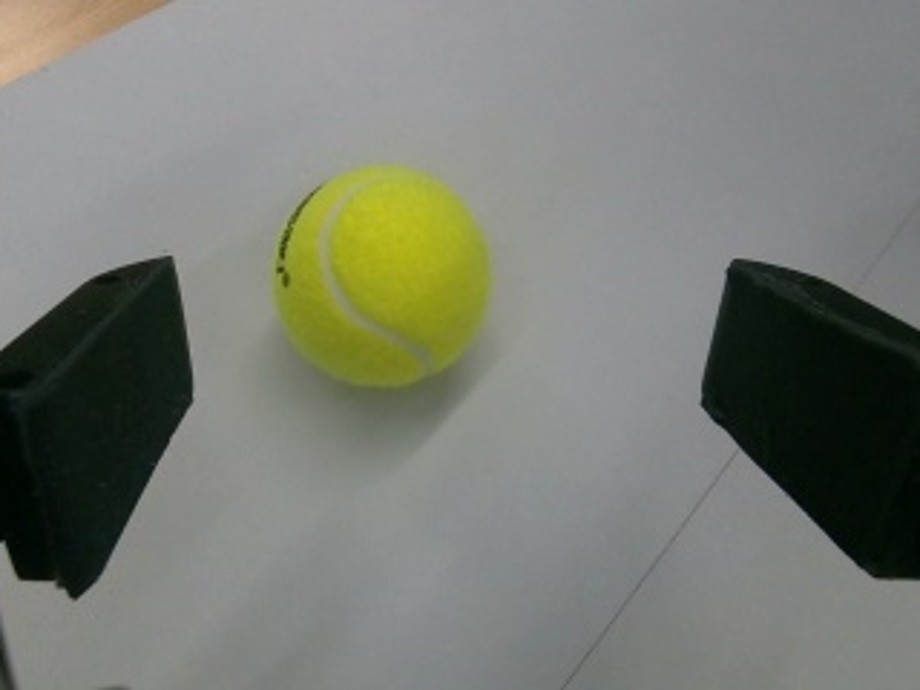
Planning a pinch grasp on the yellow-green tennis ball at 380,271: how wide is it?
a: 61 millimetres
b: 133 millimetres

a

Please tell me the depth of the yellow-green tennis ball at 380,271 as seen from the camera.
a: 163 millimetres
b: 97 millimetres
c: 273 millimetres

a

